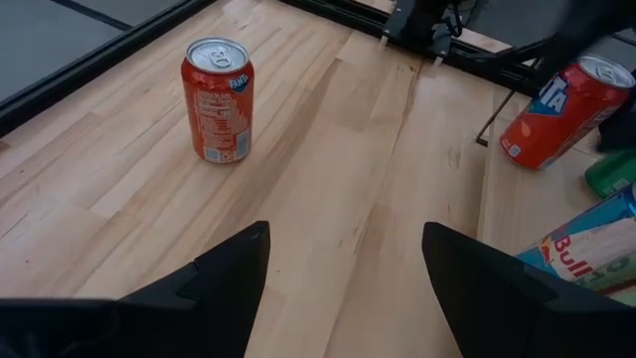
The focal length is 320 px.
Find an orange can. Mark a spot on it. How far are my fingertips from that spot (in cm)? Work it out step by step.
Where the fingertips would meet: pixel (350, 238), depth ≈ 11.0 cm
Orange can: pixel (217, 69), depth ≈ 27.6 cm
Ahead = object depth - fingertip depth = 27.6 - 11.0 = 16.6 cm
Right of the fingertips ≈ -9.9 cm
Down from the fingertips ≈ -11.6 cm
Distance = sqrt(ahead^2 + right^2 + down^2) = sqrt(16.6^2 + (-9.9)^2 + (-11.6)^2) = 22.5 cm
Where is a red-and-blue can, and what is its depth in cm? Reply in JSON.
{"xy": [583, 94], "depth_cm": 30.6}
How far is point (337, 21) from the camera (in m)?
0.620
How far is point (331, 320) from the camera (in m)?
0.285
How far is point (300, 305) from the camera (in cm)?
28.7
